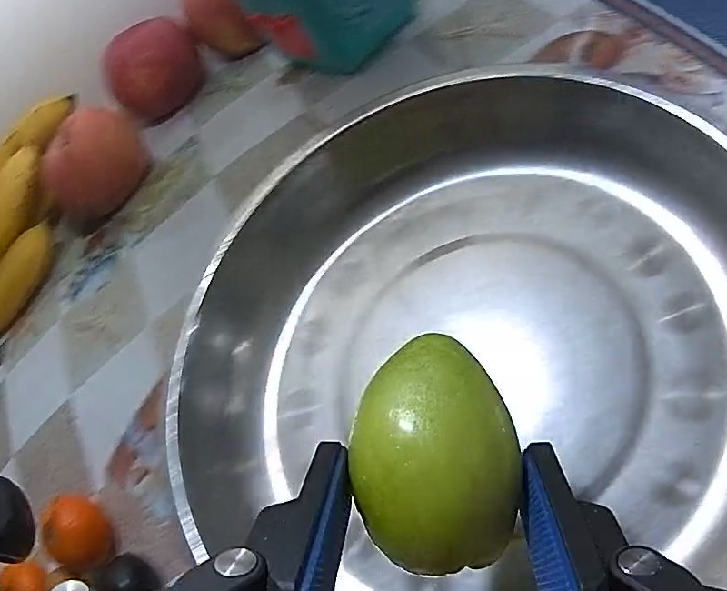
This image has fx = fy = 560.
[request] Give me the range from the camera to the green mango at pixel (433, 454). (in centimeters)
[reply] Its depth is about 10.4 cm.
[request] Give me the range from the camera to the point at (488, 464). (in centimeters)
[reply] Its depth is about 10.4 cm.
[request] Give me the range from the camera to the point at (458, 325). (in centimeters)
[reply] Its depth is about 20.3 cm.
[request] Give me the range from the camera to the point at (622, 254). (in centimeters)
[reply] Its depth is about 18.6 cm.
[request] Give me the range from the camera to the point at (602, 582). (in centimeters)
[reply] Its depth is about 6.9 cm.
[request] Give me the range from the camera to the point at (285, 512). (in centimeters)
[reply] Its depth is about 9.5 cm.
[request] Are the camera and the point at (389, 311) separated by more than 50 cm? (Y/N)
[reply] N
